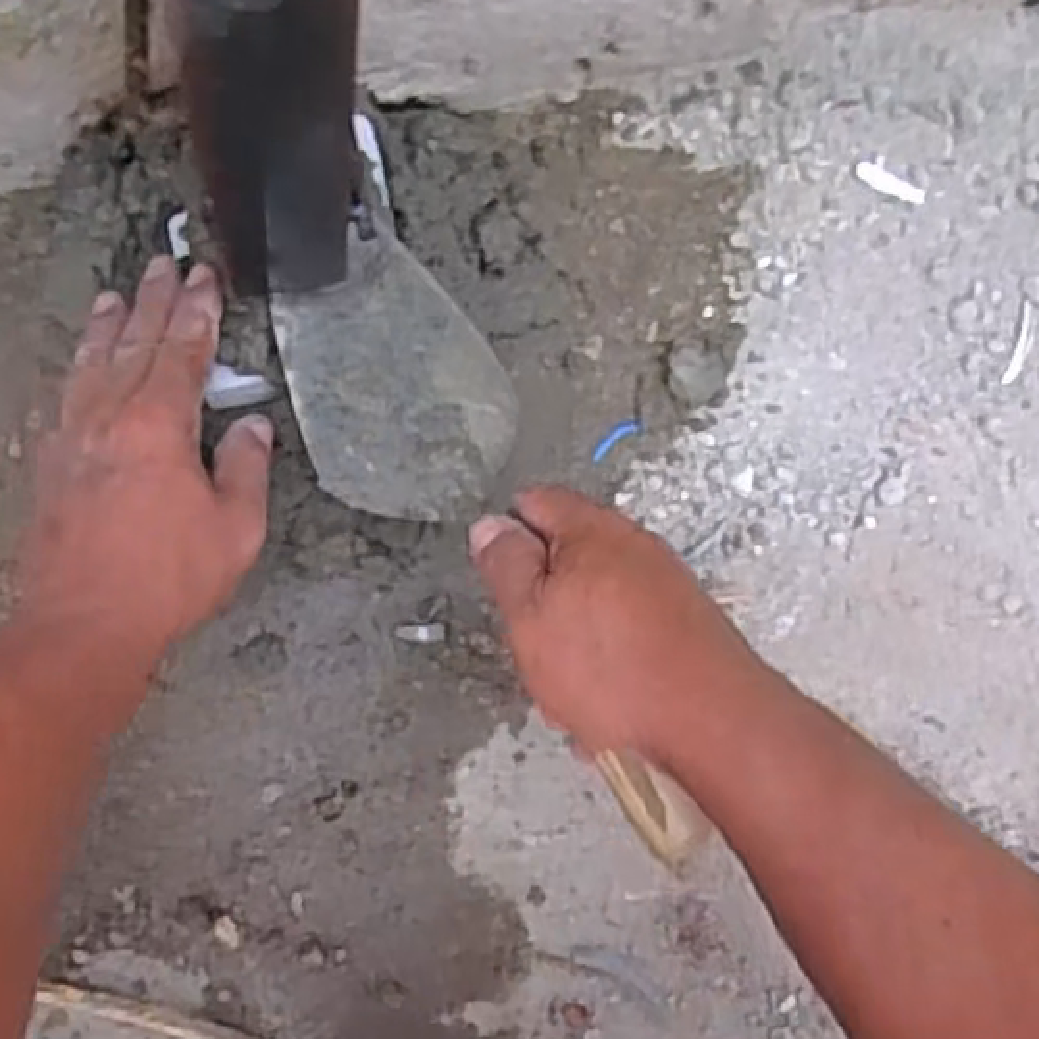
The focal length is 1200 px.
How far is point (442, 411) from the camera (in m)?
0.455
